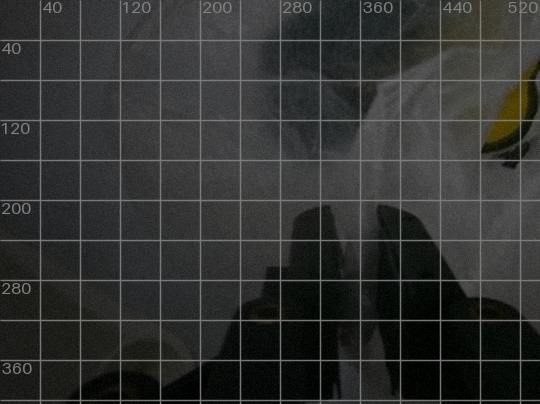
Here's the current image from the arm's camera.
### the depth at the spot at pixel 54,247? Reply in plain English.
Close to 20.1cm.

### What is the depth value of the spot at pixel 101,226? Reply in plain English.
Roughly 20.8cm.

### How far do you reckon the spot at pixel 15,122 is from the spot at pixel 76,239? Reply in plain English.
Approximately 8.6cm.

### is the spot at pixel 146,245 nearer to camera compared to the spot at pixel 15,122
Yes

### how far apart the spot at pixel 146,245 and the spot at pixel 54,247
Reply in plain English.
I'd say 3.9cm.

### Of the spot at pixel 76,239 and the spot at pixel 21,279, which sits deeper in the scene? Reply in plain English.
The spot at pixel 76,239 is farther.

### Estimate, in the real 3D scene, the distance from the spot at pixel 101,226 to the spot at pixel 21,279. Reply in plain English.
9.1cm

